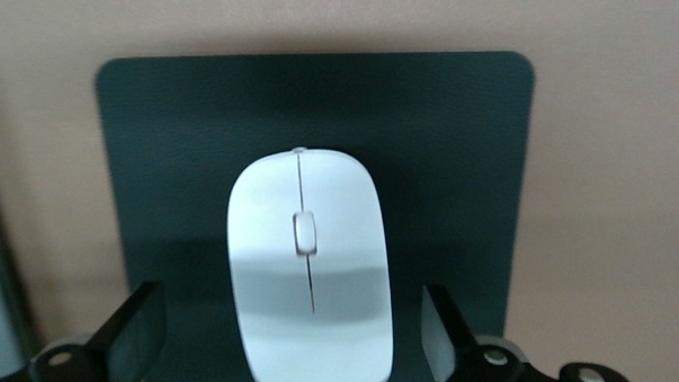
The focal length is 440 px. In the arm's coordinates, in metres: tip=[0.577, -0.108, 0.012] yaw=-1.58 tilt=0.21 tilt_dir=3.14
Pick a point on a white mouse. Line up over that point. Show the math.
White mouse: at (309, 276)
Where the gripper would land: (295, 284)
Error right in the picture ~ 0.005 m
Error up in the picture ~ 0.003 m
Picture right, in the arm's axes = (cos(yaw), sin(yaw)) = (cos(-1.58), sin(-1.58)) = (-0.009, -1.000)
Picture up, in the arm's axes = (-sin(yaw), cos(yaw)) = (1.000, -0.009)
Move = error right * picture right + error up * picture up = 0.005 * (-0.009, -1.000) + 0.003 * (1.000, -0.009) = (0.003, -0.005) m
Target = tip + move = (0.577, -0.108) + (0.003, -0.005) = (0.580, -0.113) m
Distance to move = sqrt(0.003**2 + (-0.005)**2) = 0.006 m
Lined up before moving (within 0.02 m)? 0.006 < 0.02, so yes
